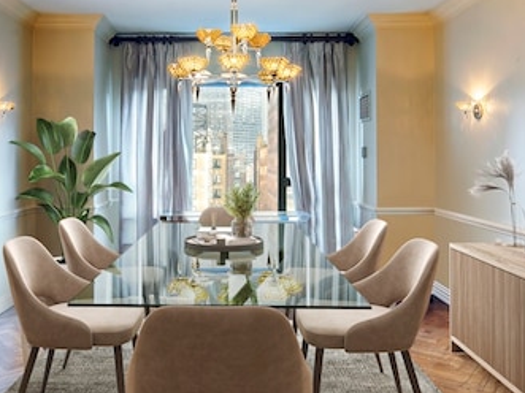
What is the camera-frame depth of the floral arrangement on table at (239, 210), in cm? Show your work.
Opposite edges: (246, 183), (237, 238)
True span across the view ≈ 33.6 cm
Span in pixels = √((246 − 237)² + (238 − 183)²) = 56 px
Focal length ≈ 580 px
Depth = focal length × true span / span in pixels = 580 × 33.6 / 56 = 348.0 cm
